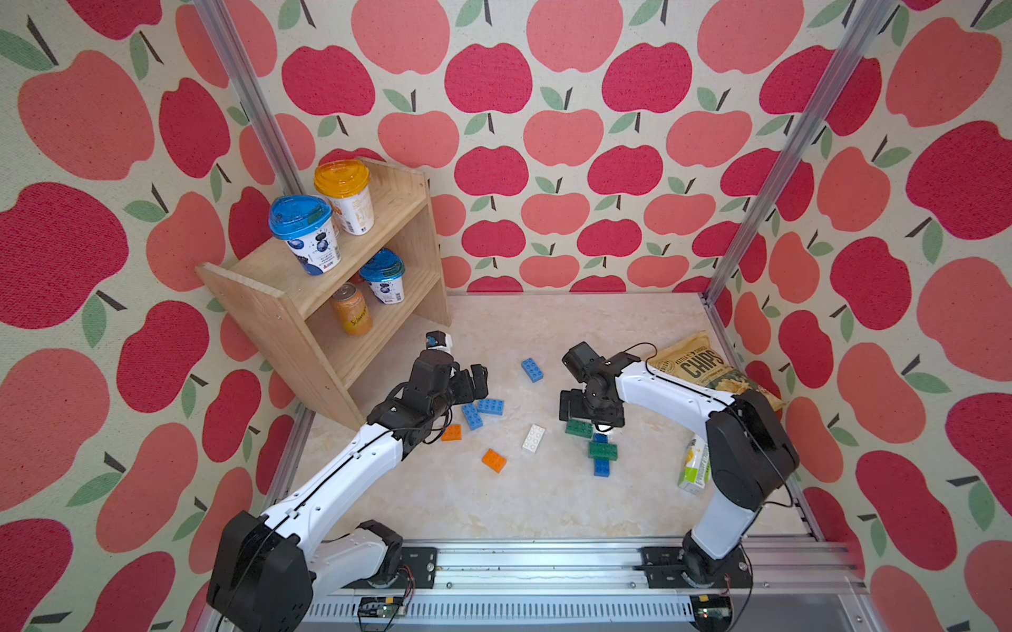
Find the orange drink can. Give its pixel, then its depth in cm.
(352, 311), 79.9 cm
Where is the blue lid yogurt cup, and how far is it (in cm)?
(307, 221), 59.7 cm
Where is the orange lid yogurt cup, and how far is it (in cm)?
(344, 180), 66.3 cm
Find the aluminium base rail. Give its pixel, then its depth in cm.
(573, 581), 74.8 cm
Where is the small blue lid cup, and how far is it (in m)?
(383, 271), 0.851 m
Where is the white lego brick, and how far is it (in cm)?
(532, 442), 90.4 cm
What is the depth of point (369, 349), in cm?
83.8
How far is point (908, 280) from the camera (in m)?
0.645
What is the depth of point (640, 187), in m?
1.007
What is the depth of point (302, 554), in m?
0.401
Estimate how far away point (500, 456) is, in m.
0.896
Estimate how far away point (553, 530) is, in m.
0.805
